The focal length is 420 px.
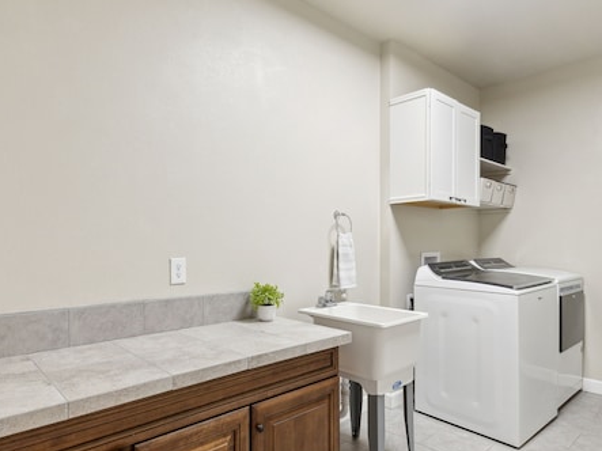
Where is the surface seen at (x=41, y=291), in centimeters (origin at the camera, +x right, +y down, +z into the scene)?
(-95, 24, 147)

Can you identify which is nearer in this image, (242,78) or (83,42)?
(83,42)

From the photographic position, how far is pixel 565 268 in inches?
140

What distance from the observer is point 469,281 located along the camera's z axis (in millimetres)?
2708

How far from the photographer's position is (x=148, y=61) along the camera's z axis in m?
1.79

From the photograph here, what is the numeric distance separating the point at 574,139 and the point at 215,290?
3201 mm

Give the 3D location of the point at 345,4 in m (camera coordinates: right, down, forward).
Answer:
(0.26, -1.33, 2.58)

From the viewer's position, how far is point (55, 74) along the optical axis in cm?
152

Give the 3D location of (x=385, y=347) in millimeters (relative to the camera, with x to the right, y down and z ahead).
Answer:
(398, 584, 2021)

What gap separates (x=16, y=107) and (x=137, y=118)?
0.45 m

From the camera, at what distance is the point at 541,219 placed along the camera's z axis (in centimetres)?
370

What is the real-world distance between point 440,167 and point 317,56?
3.63ft

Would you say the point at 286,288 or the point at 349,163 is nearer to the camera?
the point at 286,288

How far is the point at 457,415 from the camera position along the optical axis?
2716 mm

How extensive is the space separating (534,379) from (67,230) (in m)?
2.71

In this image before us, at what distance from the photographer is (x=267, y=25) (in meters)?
2.31

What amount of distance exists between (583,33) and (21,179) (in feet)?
11.7

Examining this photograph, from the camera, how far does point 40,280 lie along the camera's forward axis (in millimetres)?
1464

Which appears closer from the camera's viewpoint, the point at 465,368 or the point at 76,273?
the point at 76,273

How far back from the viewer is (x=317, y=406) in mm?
1733

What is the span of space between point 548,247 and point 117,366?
356cm

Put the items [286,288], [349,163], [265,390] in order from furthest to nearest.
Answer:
[349,163] > [286,288] > [265,390]

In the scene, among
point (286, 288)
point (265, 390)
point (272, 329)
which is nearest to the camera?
point (265, 390)
